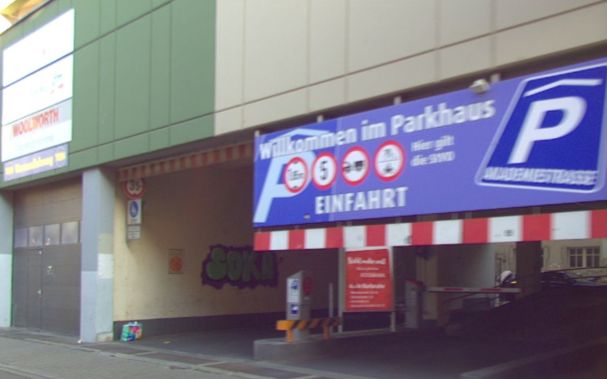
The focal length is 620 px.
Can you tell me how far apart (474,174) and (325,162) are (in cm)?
252

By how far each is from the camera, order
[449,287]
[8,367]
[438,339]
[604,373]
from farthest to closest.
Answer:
[449,287] > [438,339] > [8,367] > [604,373]

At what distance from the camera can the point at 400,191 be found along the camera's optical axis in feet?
27.4

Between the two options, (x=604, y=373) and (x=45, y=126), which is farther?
(x=45, y=126)

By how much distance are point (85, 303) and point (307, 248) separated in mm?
7354

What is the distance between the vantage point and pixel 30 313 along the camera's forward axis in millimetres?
17712

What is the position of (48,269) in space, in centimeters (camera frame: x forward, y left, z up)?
(1704, 683, -213)

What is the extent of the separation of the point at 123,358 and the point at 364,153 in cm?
626

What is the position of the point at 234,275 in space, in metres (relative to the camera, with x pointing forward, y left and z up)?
(17.31, 1.92, -2.35)

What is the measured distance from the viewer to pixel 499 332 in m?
14.1

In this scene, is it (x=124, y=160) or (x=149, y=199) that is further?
(x=149, y=199)

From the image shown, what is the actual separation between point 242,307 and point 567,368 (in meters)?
9.96

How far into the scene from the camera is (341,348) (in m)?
11.5

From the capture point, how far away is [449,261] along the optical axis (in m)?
14.9

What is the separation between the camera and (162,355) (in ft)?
39.2

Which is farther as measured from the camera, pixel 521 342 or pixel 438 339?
pixel 438 339

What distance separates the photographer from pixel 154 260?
15.6 meters

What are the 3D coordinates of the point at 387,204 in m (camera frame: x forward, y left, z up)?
(8.48, -1.16, -0.21)

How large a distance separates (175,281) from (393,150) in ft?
30.2

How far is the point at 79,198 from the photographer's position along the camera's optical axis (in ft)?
53.1

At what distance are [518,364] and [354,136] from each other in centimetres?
436

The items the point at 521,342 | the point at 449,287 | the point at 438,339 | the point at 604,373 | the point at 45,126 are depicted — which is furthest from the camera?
the point at 45,126

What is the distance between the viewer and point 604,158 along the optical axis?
21.2 ft
